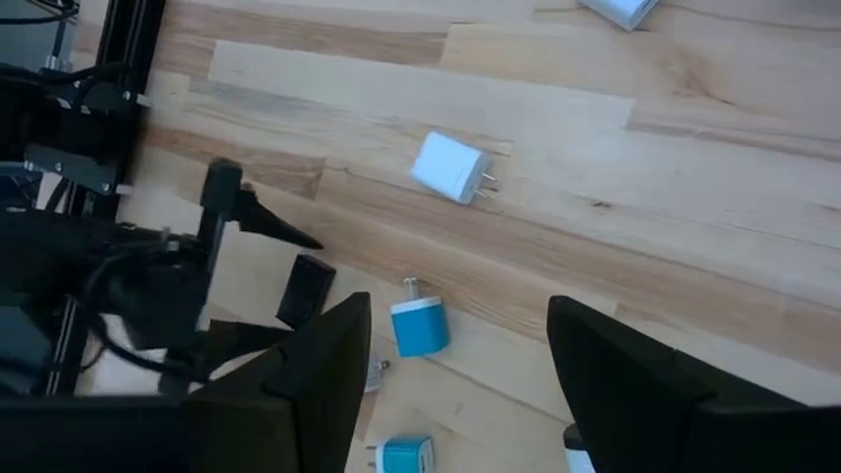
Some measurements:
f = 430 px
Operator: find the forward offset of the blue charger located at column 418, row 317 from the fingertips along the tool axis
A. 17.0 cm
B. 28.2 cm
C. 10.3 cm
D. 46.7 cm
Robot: A
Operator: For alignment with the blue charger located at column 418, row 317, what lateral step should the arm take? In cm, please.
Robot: Left 1.3 cm
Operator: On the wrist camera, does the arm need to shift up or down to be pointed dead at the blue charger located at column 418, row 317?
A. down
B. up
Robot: A
